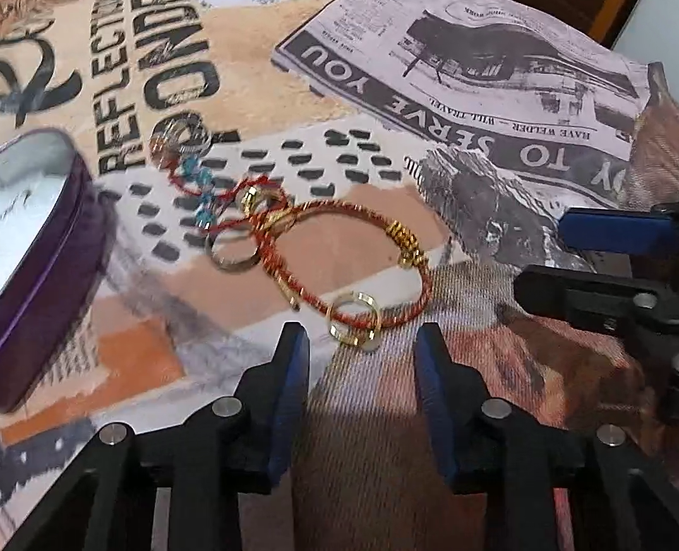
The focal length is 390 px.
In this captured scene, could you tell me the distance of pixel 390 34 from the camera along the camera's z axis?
0.224 metres

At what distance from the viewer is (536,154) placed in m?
0.178

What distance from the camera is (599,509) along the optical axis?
0.165ft

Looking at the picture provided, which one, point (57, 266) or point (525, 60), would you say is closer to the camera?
point (57, 266)

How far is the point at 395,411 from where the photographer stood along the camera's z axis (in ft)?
0.399

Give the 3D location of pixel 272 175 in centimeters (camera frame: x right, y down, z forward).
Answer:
(-3.0, -4.4, 16.7)

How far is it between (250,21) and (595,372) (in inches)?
10.27

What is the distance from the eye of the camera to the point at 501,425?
7.1 cm

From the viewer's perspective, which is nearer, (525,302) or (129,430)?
(129,430)

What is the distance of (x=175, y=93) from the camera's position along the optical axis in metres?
0.172

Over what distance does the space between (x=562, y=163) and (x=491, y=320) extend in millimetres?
94

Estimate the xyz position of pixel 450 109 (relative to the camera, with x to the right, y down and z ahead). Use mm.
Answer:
(66, -99, 210)

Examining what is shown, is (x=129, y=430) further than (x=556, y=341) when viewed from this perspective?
No

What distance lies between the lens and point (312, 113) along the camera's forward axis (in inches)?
7.43

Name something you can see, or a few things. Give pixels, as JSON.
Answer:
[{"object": "red-and-gold braided bracelet", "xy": [408, 312]}, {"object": "purple heart-shaped tin", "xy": [15, 267]}, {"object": "blue-beaded charm chain", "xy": [201, 185]}]

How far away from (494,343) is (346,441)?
6.8 cm

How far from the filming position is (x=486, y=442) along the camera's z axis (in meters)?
0.072

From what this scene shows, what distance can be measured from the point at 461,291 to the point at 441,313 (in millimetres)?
15
